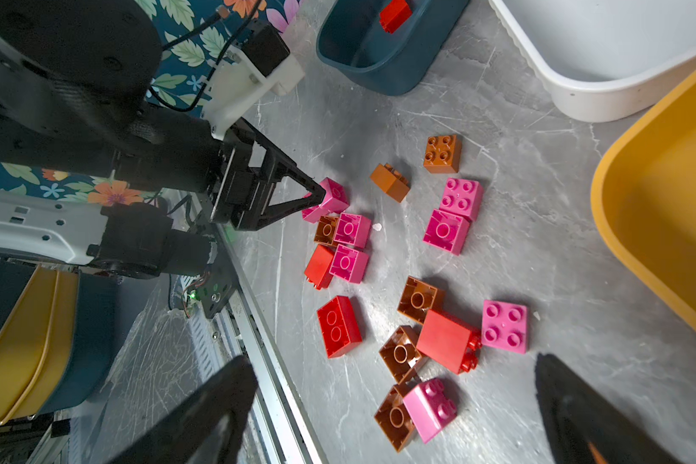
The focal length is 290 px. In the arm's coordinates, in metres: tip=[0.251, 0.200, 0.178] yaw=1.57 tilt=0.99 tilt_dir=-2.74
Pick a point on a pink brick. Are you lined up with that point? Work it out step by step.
Pink brick: at (502, 319)
Where the gripper would land if lowered vertically: (498, 357)
Error right in the image ≈ 0.010 m
Error up in the image ≈ 0.025 m
Image right, in the arm's axes = (cos(yaw), sin(yaw)) = (cos(1.57), sin(1.57)) = (0.001, 1.000)
Image up, in the arm's axes = (-sin(yaw), cos(yaw)) = (-1.000, 0.001)
Move = error right · image right + error up · image up = 0.010 · (0.001, 1.000) + 0.025 · (-1.000, 0.001) = (-0.025, 0.010) m
New position = tip + move = (0.251, 0.200) + (-0.025, 0.010) = (0.226, 0.210) m
Length of the move = √((-0.025)² + 0.010²) = 0.027 m
Lined up (within 0.02 m)? 0.027 ≥ 0.02, so no
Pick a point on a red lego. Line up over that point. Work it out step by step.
Red lego: at (335, 314)
Where the gripper would land if lowered vertically: (498, 357)
Error right in the image ≈ -0.153 m
Error up in the image ≈ 0.034 m
Image right, in the arm's axes = (cos(yaw), sin(yaw)) = (cos(1.57), sin(1.57)) = (0.001, 1.000)
Image up, in the arm's axes = (-sin(yaw), cos(yaw)) = (-1.000, 0.001)
Move = error right · image right + error up · image up = -0.153 · (0.001, 1.000) + 0.034 · (-1.000, 0.001) = (-0.034, -0.153) m
New position = tip + move = (0.251, 0.200) + (-0.034, -0.153) = (0.217, 0.047) m
Length of the move = √((-0.034)² + (-0.153)²) = 0.157 m
Lined up to begin with (within 0.02 m)? 0.157 ≥ 0.02, so no
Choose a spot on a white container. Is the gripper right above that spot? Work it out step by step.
White container: at (612, 28)
Where the gripper would land if lowered vertically: (498, 357)
Error right in the image ≈ 0.135 m
Error up in the image ≈ 0.250 m
Image right, in the arm's axes = (cos(yaw), sin(yaw)) = (cos(1.57), sin(1.57)) = (0.001, 1.000)
Image up, in the arm's axes = (-sin(yaw), cos(yaw)) = (-1.000, 0.001)
Move = error right · image right + error up · image up = 0.135 · (0.001, 1.000) + 0.250 · (-1.000, 0.001) = (-0.250, 0.135) m
New position = tip + move = (0.251, 0.200) + (-0.250, 0.135) = (0.001, 0.335) m
Length of the move = √((-0.250)² + 0.135²) = 0.284 m
Lined up (within 0.02 m)? 0.284 ≥ 0.02, so no
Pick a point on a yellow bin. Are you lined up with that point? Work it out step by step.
Yellow bin: at (686, 189)
Where the gripper would land if lowered vertically: (498, 357)
Error right in the image ≈ 0.139 m
Error up in the image ≈ 0.101 m
Image right, in the arm's axes = (cos(yaw), sin(yaw)) = (cos(1.57), sin(1.57)) = (0.001, 1.000)
Image up, in the arm's axes = (-sin(yaw), cos(yaw)) = (-1.000, 0.001)
Move = error right · image right + error up · image up = 0.139 · (0.001, 1.000) + 0.101 · (-1.000, 0.001) = (-0.101, 0.139) m
New position = tip + move = (0.251, 0.200) + (-0.101, 0.139) = (0.150, 0.339) m
Length of the move = √((-0.101)² + 0.139²) = 0.172 m
Lined up (within 0.02 m)? 0.172 ≥ 0.02, so no
